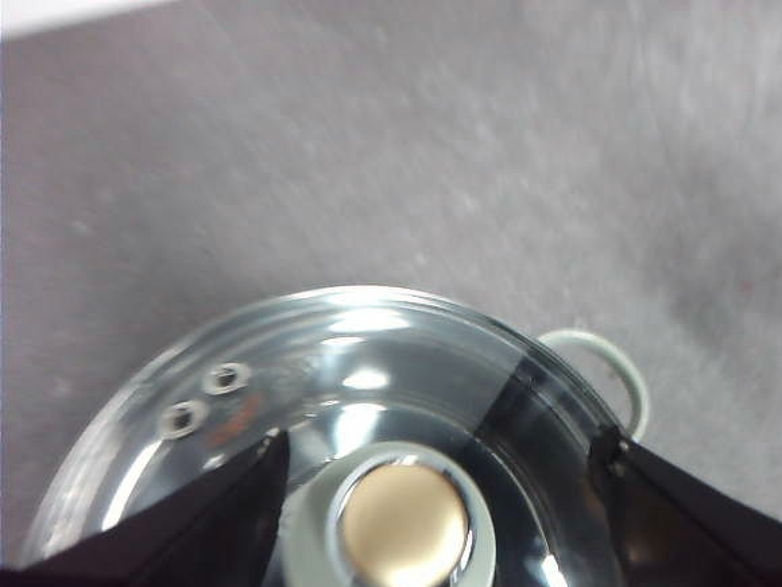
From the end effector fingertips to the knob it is 6.5cm.
